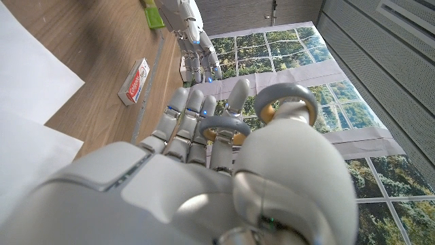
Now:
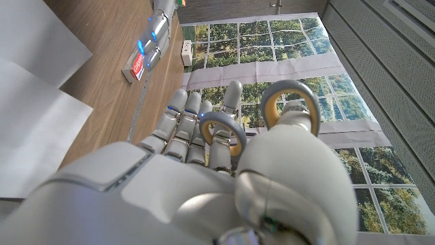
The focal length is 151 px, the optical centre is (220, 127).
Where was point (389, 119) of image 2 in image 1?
[395, 122]
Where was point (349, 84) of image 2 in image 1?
[352, 90]
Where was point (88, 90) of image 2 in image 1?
[81, 119]
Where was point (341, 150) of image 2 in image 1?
[351, 160]
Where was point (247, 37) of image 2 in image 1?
[244, 50]
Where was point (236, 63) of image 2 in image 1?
[235, 76]
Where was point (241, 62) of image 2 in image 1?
[240, 74]
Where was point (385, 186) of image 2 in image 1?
[404, 199]
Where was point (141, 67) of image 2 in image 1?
[137, 88]
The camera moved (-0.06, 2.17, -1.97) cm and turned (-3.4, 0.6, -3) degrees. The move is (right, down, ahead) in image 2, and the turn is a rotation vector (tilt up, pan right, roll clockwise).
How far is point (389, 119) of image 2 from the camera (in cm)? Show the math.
Match in image 1: (395, 122)
Lens distortion: small
With the camera's turn undone = (395, 122) rotated by (3.4, -0.6, 3) degrees = (392, 122)
Disparity in x = 392 − 389 = 3 px, too small to triangulate
Depth by eye ≈ 117.1 cm
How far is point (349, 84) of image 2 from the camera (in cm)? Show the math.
Match in image 1: (352, 90)
Lens distortion: small
With the camera's turn undone = (352, 90) rotated by (3.4, -0.6, 3) degrees = (353, 88)
Disparity in x = 353 − 349 = 4 px, too small to triangulate
Depth by eye ≈ 64.2 cm
